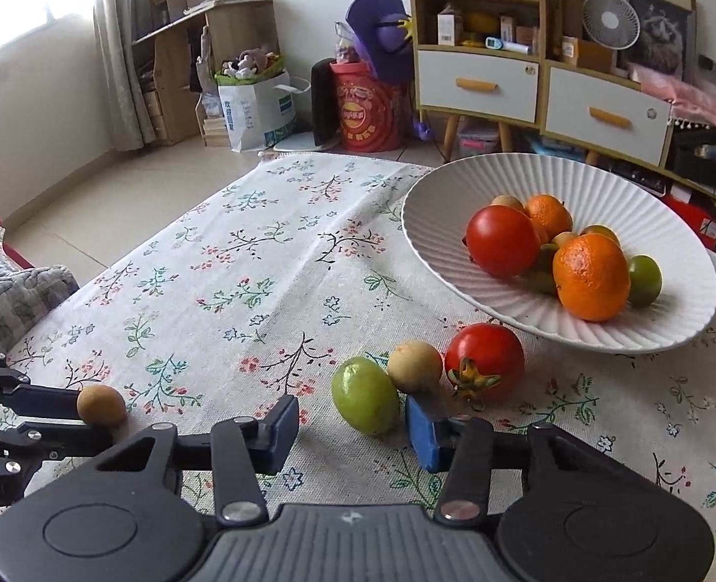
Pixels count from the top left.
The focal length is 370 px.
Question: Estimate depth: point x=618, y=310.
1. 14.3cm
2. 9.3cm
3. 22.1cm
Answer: 1.

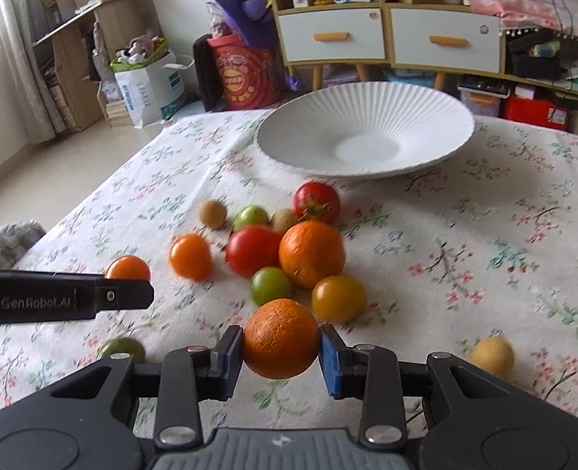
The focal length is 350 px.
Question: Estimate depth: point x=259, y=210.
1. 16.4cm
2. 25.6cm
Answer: 2.

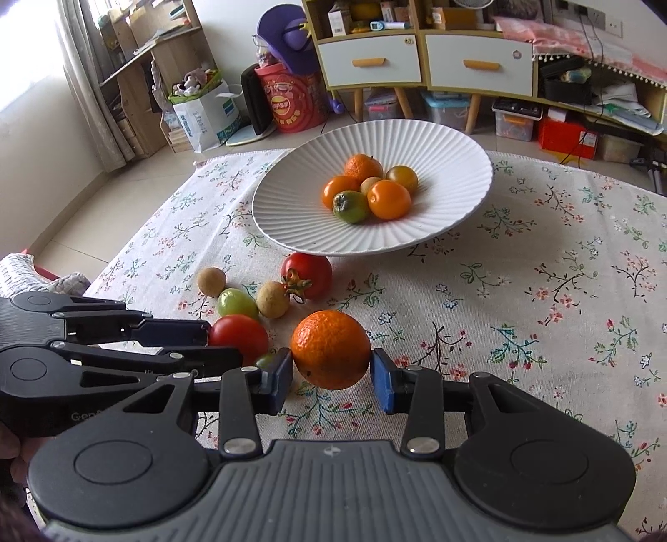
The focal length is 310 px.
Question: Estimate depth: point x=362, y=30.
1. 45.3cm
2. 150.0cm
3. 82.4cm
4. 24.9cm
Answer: 3.

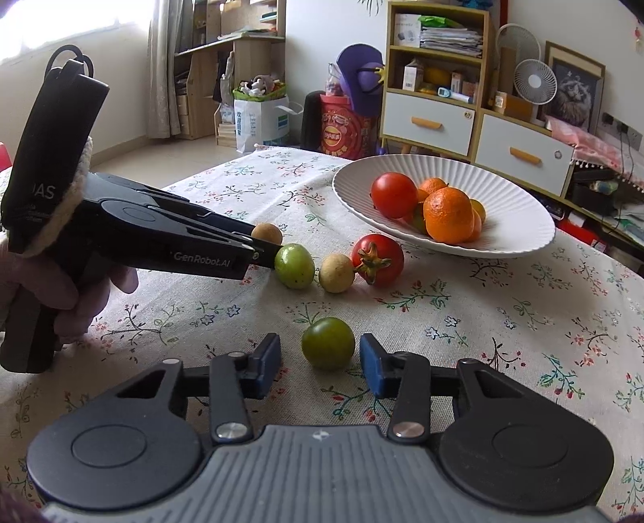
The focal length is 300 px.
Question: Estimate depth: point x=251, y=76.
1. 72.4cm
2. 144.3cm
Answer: 2.

